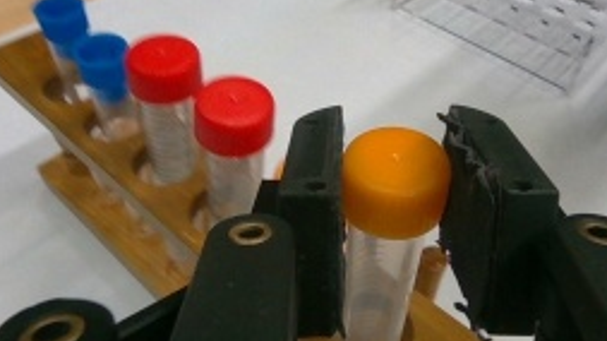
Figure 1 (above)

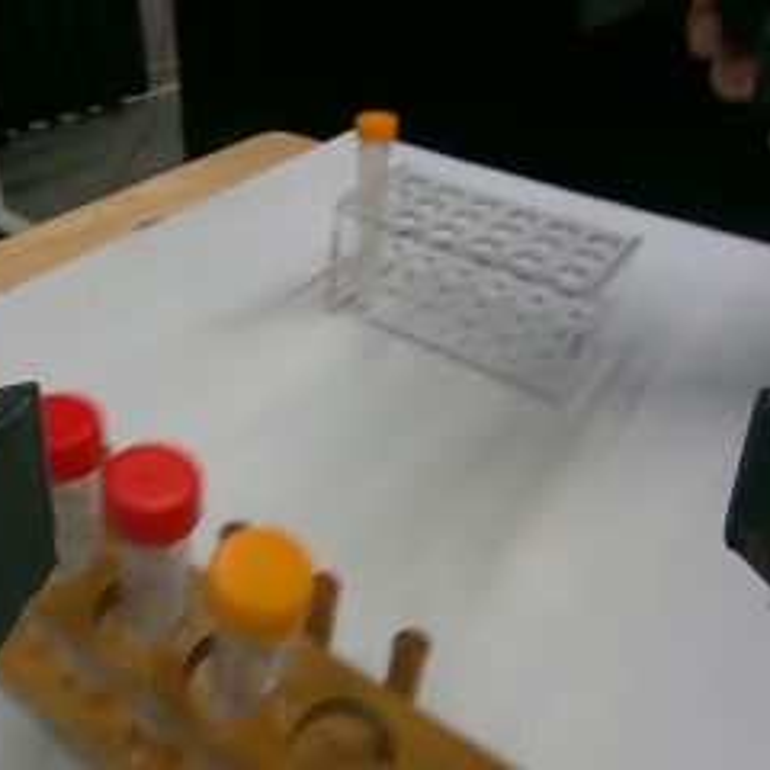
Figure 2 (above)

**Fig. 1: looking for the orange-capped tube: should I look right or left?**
right

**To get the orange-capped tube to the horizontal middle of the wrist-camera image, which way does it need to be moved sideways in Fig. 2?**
right

